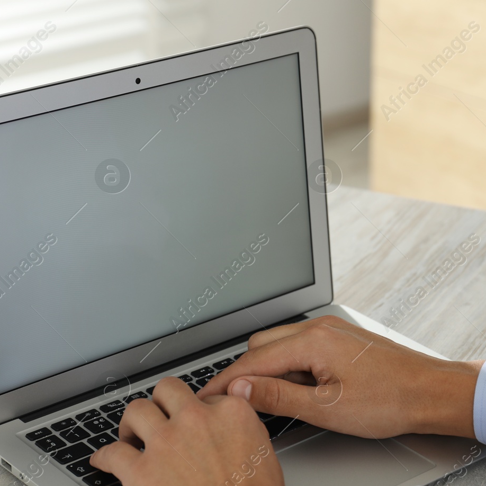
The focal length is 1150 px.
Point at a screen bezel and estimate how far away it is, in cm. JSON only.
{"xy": [86, 95], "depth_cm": 81.3}
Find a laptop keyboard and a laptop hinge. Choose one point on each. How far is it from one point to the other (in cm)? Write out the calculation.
Laptop keyboard: at (105, 430), depth ≈ 79.7 cm
Laptop hinge: at (149, 372), depth ≈ 87.2 cm
Gap across the image ≈ 4.2 cm
Depth gap = 87.2 - 79.7 = 7.5 cm
Distance = √(gap across the image² + depth gap²) = √(4.2² + 7.5²) = 8.6 cm
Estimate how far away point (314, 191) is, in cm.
93.8
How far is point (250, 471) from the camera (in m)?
0.712
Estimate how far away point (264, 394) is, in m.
0.786
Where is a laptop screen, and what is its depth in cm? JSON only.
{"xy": [135, 217], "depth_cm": 84.9}
